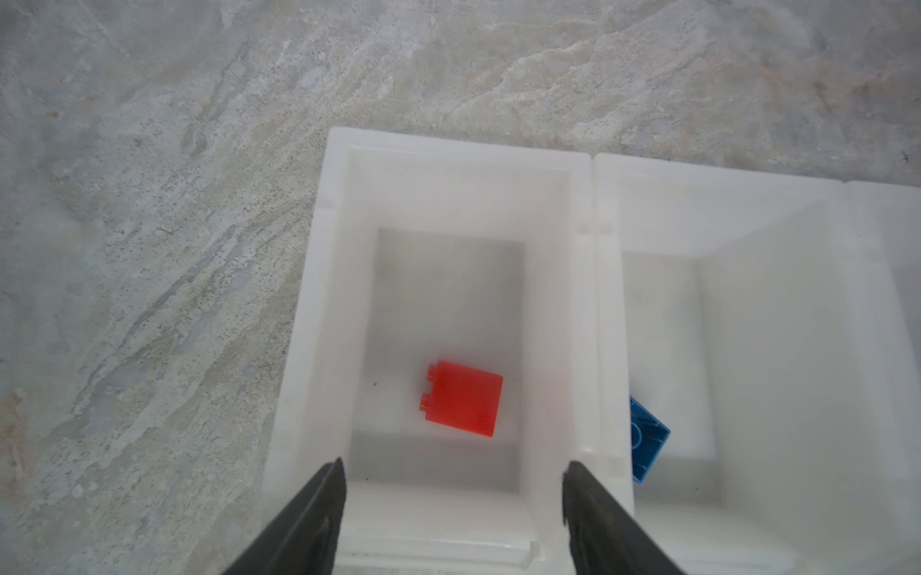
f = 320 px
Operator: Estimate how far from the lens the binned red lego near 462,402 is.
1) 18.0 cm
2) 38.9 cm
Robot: 1
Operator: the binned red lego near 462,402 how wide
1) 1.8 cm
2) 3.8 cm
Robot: 2
